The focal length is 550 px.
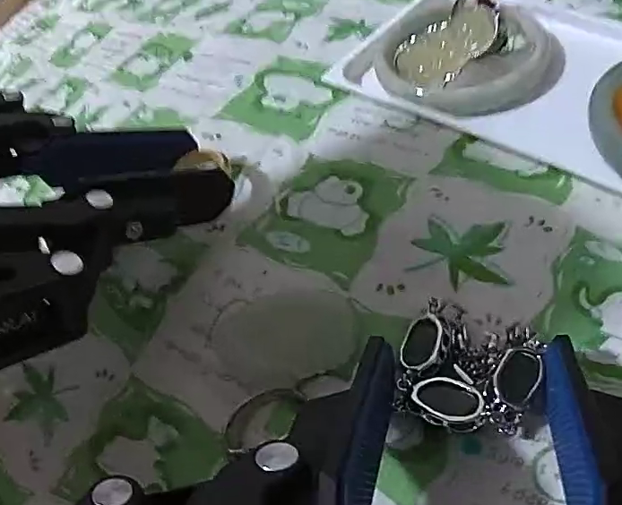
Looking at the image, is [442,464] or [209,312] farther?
[209,312]

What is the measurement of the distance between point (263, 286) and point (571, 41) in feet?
0.494

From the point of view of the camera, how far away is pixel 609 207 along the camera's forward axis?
0.468 feet

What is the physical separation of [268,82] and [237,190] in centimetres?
5.8

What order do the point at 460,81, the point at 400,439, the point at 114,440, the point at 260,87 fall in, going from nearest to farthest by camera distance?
1. the point at 400,439
2. the point at 114,440
3. the point at 460,81
4. the point at 260,87

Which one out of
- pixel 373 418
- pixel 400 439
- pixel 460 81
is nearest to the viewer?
pixel 373 418

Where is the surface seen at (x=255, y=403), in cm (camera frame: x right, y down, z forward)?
(-1.5, 3.8, 13.9)

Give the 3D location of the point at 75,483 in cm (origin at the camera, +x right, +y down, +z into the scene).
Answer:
(-7.0, 6.4, 13.7)

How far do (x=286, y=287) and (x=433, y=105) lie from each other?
8.4 centimetres

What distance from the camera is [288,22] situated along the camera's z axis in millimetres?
249

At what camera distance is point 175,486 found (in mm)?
130

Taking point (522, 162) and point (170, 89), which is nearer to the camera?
point (522, 162)

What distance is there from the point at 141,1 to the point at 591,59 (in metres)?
0.285

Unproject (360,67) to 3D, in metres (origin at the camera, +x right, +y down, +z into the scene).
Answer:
(0.018, -0.074, 0.213)

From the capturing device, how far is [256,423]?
13.5cm

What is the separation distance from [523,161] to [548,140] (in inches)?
0.47

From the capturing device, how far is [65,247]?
0.122 meters

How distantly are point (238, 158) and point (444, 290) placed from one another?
0.308 ft

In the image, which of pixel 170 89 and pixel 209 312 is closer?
pixel 209 312

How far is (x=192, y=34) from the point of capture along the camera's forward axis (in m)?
0.270

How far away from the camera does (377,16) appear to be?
0.764ft

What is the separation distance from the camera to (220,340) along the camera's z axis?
15.3 centimetres

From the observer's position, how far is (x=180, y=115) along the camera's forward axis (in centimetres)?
22.3
